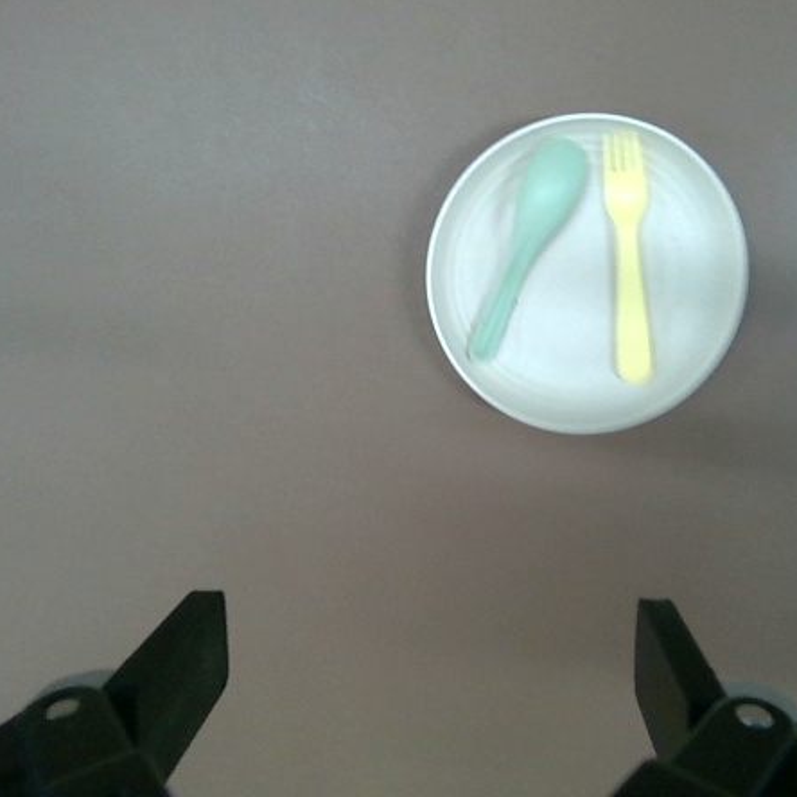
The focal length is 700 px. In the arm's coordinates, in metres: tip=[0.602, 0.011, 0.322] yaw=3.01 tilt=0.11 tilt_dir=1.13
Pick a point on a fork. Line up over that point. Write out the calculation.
Fork: at (629, 277)
Where the gripper would land: (475, 380)
Gap right in the image ~ 0.100 m
Gap up in the image ~ 0.065 m
Image right, in the arm's axes = (cos(yaw), sin(yaw)) = (cos(3.01), sin(3.01)) = (-0.991, 0.131)
Image up, in the arm's axes = (-sin(yaw), cos(yaw)) = (-0.131, -0.991)
Move = gap right * image right + gap up * image up = 0.100 * (-0.991, 0.131) + 0.065 * (-0.131, -0.991) = (-0.108, -0.051) m
Target = tip + move = (0.602, 0.011) + (-0.108, -0.051) = (0.494, -0.040) m
Length of the move = sqrt((-0.108)**2 + (-0.051)**2) = 0.119 m
Lined up before moving (within 0.02 m)? 0.119 >= 0.02, so no
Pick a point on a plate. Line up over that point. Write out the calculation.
Plate: at (587, 385)
Where the gripper would land: (475, 380)
Gap right in the image ~ 0.076 m
Gap up in the image ~ -0.008 m
Image right, in the arm's axes = (cos(yaw), sin(yaw)) = (cos(3.01), sin(3.01)) = (-0.991, 0.131)
Image up, in the arm's axes = (-sin(yaw), cos(yaw)) = (-0.131, -0.991)
Move = gap right * image right + gap up * image up = 0.076 * (-0.991, 0.131) + (-0.008) * (-0.131, -0.991) = (-0.074, 0.018) m
Target = tip + move = (0.602, 0.011) + (-0.074, 0.018) = (0.528, 0.029) m
Length of the move = sqrt((-0.074)**2 + 0.018**2) = 0.076 m
Lined up before moving (within 0.02 m)? 0.076 >= 0.02, so no
